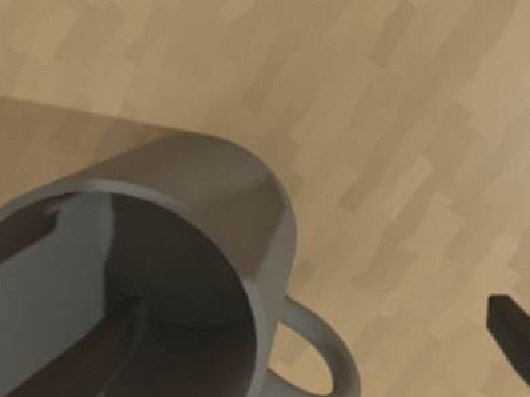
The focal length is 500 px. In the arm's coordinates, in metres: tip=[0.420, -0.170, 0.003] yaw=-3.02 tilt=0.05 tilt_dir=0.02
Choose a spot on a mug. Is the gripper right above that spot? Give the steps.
Mug: pixel (187, 285)
Spot straight below the gripper: (328, 208)
Offset right in the picture ≈ -0.061 m
Offset up in the picture ≈ -0.034 m
Picture right, in the arm's axes = (cos(yaw), sin(yaw)) = (cos(-3.02), sin(-3.02)) = (-0.993, -0.121)
Picture up, in the arm's axes = (-sin(yaw), cos(yaw)) = (0.121, -0.993)
Move = offset right * picture right + offset up * picture up = -0.061 * (-0.993, -0.121) + (-0.034) * (0.121, -0.993) = (0.056, 0.041) m
Target = tip + move = (0.420, -0.170) + (0.056, 0.041) = (0.476, -0.129) m
Distance to move = sqrt(0.056^2 + 0.041^2) = 0.069 m
Lined up (within 0.02 m)? 0.069 >= 0.02, so no
